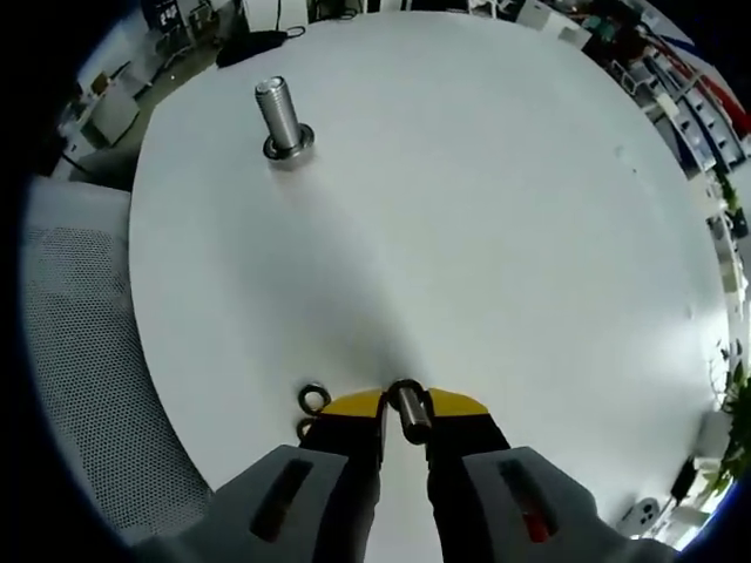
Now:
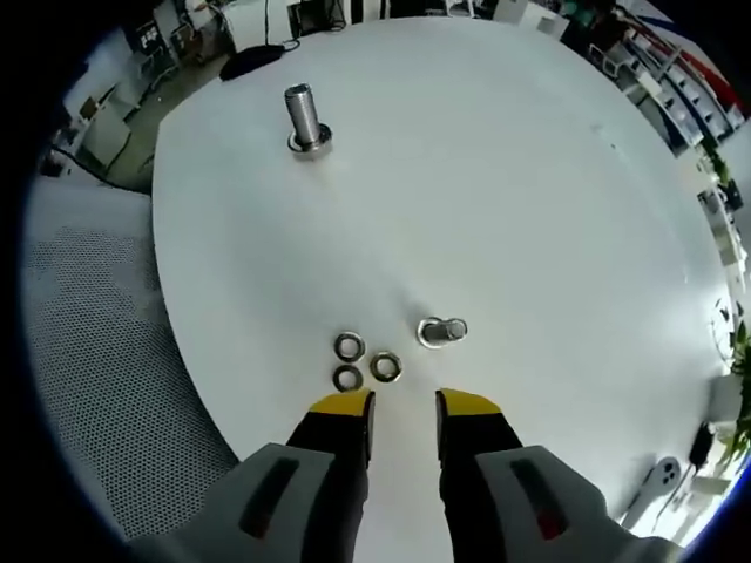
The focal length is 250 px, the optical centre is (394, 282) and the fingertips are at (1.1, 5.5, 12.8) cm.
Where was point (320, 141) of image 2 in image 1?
[301, 146]
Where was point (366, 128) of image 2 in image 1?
[358, 131]
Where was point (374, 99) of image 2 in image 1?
[373, 96]
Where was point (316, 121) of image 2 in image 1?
[295, 122]
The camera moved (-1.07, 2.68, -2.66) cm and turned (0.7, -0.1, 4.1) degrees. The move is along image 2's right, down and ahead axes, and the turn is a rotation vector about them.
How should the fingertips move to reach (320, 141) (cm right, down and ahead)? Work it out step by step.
Same point in image 1: (301, 146)
Lens distortion: too large to triangulate
Estimated depth ≈ 16.9 cm
Right of the camera ≈ -5.8 cm
Down from the camera ≈ -11.2 cm
Offset = (right, down, depth) − fingertips = (-5.8, -11.2, 16.9) − (1.1, 5.5, 12.8) = (-6.9, -16.7, 4.1) cm
Between the fingers? no
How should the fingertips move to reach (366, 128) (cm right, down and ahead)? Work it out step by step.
Same point in image 1: (358, 131)
Lens distortion: too large to triangulate
Estimated depth ≈ 19.3 cm
Right of the camera ≈ -2.5 cm
Down from the camera ≈ -13.9 cm
Offset = (right, down, depth) − fingertips = (-2.5, -13.9, 19.3) − (1.1, 5.5, 12.8) = (-3.6, -19.4, 6.5) cm
Between the fingers? no
